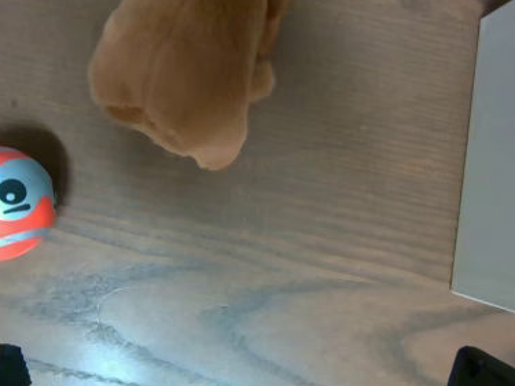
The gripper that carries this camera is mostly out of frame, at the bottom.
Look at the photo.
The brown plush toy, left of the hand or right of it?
Left.
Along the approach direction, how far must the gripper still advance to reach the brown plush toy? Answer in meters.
About 0.137 m.
